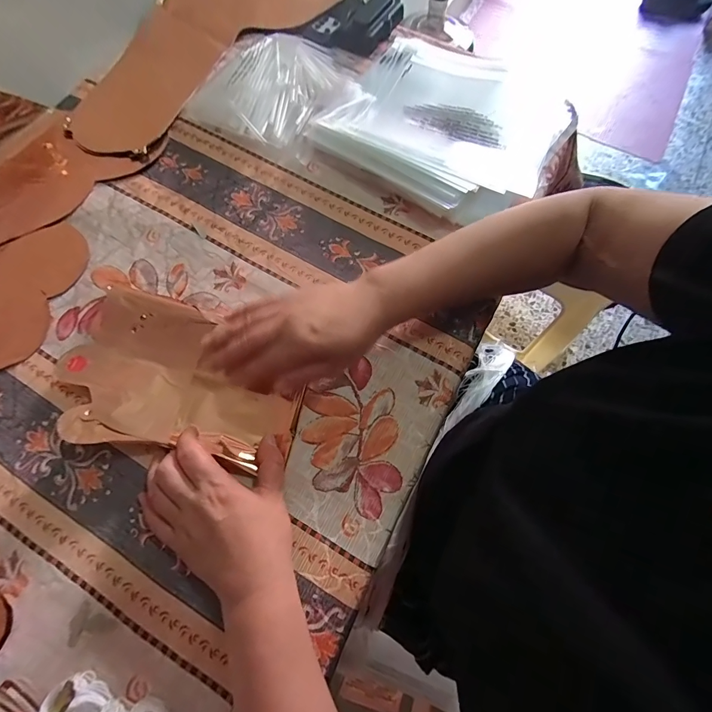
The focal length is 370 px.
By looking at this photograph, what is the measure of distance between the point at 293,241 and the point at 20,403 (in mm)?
302

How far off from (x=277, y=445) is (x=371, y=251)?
22.5 cm

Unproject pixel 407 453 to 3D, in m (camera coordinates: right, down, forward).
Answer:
(0.046, 0.087, 0.329)

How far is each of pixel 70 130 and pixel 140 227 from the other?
178mm

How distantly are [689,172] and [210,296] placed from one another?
1766mm

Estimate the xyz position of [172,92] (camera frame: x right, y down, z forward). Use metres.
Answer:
(-0.241, -0.345, 0.480)

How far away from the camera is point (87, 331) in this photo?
0.363 m

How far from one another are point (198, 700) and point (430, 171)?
0.511 m

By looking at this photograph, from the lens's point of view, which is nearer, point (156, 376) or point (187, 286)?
point (156, 376)

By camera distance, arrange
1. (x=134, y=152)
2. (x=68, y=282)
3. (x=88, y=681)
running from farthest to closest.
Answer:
(x=134, y=152), (x=68, y=282), (x=88, y=681)

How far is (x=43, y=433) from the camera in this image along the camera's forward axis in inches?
13.05

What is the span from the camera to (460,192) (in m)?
0.389

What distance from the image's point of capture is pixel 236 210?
414mm

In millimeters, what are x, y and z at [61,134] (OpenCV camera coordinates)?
(-354, -267, 441)

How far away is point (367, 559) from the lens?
0.302 metres

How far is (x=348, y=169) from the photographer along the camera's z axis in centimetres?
42.5

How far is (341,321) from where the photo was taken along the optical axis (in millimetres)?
295

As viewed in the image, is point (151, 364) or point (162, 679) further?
point (151, 364)

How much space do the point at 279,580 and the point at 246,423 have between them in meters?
0.132

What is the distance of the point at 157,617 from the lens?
286mm

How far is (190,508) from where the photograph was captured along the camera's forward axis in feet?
0.908

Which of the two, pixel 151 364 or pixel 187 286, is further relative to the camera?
pixel 187 286

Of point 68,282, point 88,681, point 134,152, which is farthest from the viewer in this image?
point 134,152
